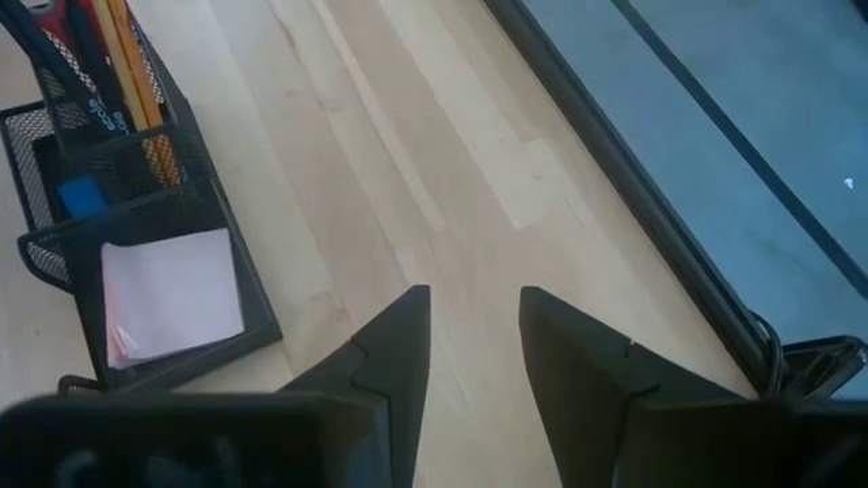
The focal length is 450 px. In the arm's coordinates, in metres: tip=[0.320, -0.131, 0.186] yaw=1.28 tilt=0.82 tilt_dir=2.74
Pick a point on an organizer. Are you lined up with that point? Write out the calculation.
Organizer: pixel (167, 202)
Where the gripper would land if lowered straight down: (413, 403)
Offset right in the image ≈ -0.154 m
Offset up in the image ≈ 0.104 m
Image right, in the arm's axes = (cos(yaw), sin(yaw)) = (cos(1.28), sin(1.28)) = (0.287, 0.958)
Image up, in the arm's axes = (-sin(yaw), cos(yaw)) = (-0.958, 0.287)
Move = offset right * image right + offset up * image up = -0.154 * (0.287, 0.958) + 0.104 * (-0.958, 0.287) = (-0.144, -0.118) m
Target = tip + move = (0.320, -0.131) + (-0.144, -0.118) = (0.176, -0.249) m
Distance to move = sqrt((-0.144)^2 + (-0.118)^2) = 0.186 m
Lined up (within 0.02 m)? 0.186 >= 0.02, so no
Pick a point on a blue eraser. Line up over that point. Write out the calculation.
Blue eraser: pixel (79, 194)
Where the gripper would land if lowered straight down: (413, 403)
Offset right in the image ≈ -0.212 m
Offset up in the image ≈ 0.113 m
Image right, in the arm's axes = (cos(yaw), sin(yaw)) = (cos(1.28), sin(1.28)) = (0.287, 0.958)
Image up, in the arm's axes = (-sin(yaw), cos(yaw)) = (-0.958, 0.287)
Move = offset right * image right + offset up * image up = -0.212 * (0.287, 0.958) + 0.113 * (-0.958, 0.287) = (-0.169, -0.171) m
Target = tip + move = (0.320, -0.131) + (-0.169, -0.171) = (0.151, -0.302) m
Distance to move = sqrt((-0.169)^2 + (-0.171)^2) = 0.240 m
Lined up before the move (within 0.02 m)? 0.240 >= 0.02, so no
